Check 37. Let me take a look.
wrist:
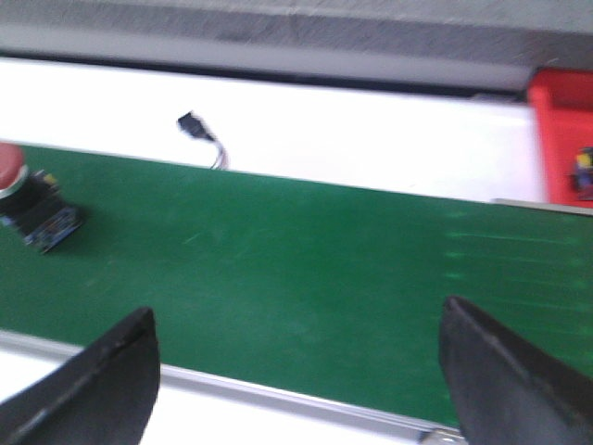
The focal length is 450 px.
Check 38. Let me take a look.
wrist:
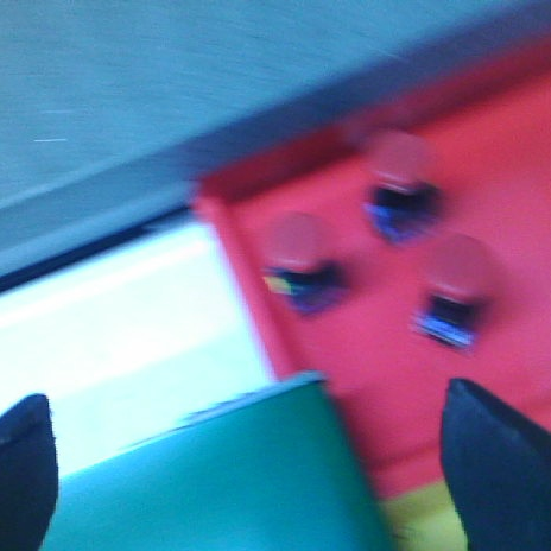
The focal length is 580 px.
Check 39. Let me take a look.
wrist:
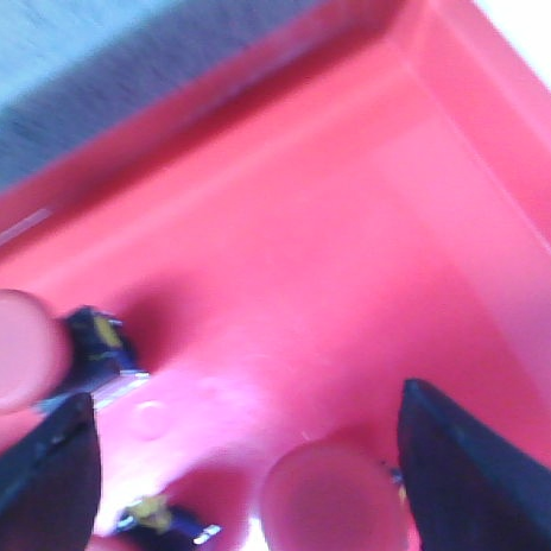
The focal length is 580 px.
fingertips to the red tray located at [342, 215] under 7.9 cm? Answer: No
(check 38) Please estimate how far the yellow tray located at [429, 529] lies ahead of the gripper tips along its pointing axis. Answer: 14.1 cm
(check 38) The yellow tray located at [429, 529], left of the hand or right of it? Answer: Right
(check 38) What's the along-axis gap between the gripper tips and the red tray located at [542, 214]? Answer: 27.3 cm
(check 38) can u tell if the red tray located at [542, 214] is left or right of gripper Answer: Right
